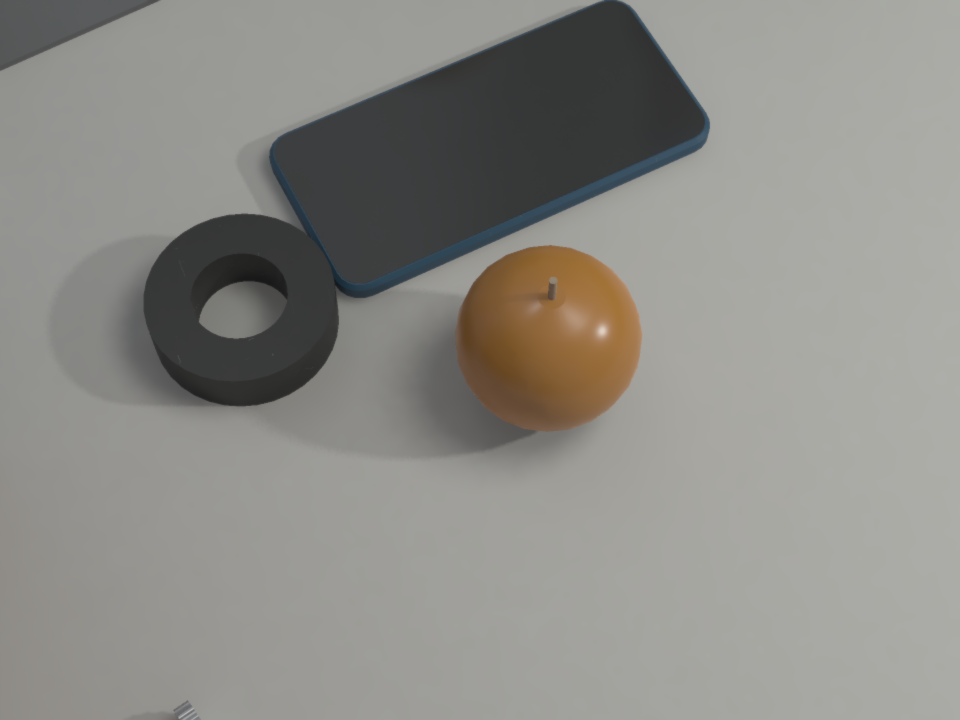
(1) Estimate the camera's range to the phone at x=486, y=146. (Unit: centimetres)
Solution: 60.0 cm
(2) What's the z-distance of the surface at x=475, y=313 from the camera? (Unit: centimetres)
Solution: 52.8 cm
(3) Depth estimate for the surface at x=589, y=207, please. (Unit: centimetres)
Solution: 59.9 cm
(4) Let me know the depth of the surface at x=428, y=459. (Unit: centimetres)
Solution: 55.5 cm
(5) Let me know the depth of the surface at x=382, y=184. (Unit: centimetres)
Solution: 59.3 cm
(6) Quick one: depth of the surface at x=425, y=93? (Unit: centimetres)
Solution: 61.0 cm
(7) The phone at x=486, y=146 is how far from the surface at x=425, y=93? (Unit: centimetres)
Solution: 3.1 cm
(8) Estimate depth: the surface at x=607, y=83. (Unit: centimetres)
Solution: 61.2 cm
